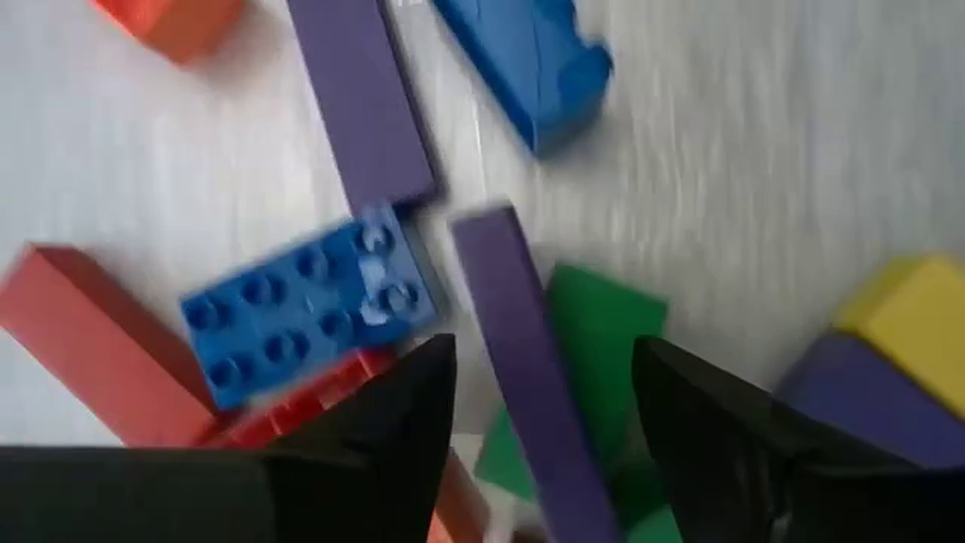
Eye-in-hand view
Would a 3 inches slot accommodate the blue block near (x=333, y=299) widthwise? (Y/N)
=> Y
Seen from the camera, which is farther off, the blue block near (x=333, y=299) or the long purple block near (x=490, y=240)?
=> the blue block
